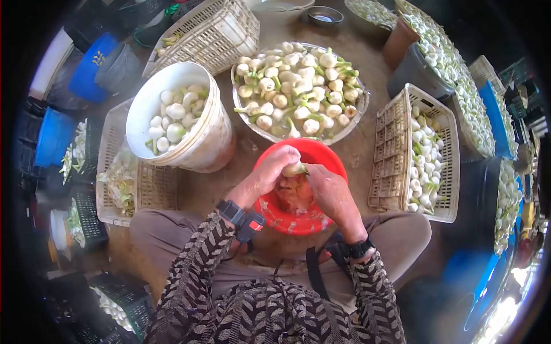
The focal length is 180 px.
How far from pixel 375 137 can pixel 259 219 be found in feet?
2.41

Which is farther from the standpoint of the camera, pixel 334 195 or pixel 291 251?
pixel 291 251

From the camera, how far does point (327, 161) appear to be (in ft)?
1.72

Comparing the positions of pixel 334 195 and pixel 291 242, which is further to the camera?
pixel 291 242

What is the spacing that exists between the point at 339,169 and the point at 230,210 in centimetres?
34.7

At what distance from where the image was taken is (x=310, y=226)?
50.8 cm

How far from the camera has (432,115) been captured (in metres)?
0.60

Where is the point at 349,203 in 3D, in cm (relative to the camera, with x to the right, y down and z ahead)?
(12.5, 4.8, 31.9)

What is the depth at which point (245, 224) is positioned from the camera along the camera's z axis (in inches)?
13.09

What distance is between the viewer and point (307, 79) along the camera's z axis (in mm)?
525

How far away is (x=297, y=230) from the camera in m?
0.49

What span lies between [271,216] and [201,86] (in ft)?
1.66

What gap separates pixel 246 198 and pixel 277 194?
1.208 feet

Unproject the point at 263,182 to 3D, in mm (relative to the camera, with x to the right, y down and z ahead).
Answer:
(-41, 8, 345)

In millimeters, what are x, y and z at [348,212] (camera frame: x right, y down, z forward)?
(121, 66, 313)

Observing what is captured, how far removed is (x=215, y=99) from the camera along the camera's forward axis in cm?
39.8

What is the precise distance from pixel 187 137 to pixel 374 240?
53.7 cm

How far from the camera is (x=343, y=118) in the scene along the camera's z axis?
59.8 cm

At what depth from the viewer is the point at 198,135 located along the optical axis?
382mm

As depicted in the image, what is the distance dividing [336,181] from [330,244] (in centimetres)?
13.1
